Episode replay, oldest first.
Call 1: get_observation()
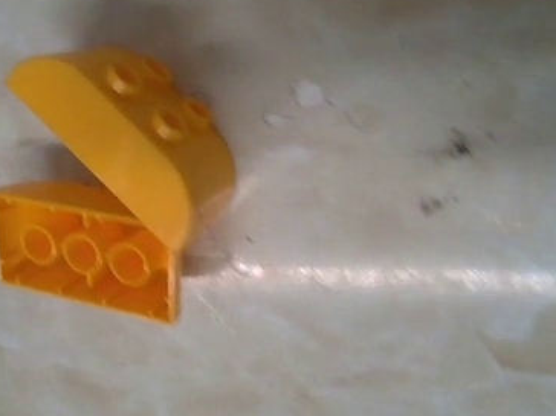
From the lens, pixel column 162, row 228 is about 6 inches away.
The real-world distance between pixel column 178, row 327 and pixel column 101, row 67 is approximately 4 inches.
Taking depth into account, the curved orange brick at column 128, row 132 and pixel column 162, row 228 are 1 inch apart.
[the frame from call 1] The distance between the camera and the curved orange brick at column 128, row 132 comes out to 6 inches.
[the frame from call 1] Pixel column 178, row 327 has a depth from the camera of 8 inches.
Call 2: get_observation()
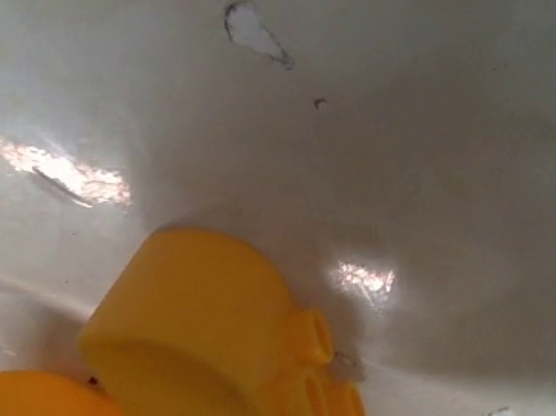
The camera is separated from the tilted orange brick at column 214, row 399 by 3 inches.
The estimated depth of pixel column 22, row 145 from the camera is 4 inches.
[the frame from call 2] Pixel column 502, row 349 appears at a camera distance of 4 inches.
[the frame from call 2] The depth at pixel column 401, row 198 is 4 inches.
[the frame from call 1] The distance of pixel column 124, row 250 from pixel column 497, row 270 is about 4 inches.
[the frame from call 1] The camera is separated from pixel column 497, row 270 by 6 inches.
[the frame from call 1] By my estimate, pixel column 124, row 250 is 7 inches from the camera.
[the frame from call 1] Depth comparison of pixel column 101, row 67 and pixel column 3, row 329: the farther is pixel column 3, row 329.
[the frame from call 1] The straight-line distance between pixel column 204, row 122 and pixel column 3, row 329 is 5 inches.
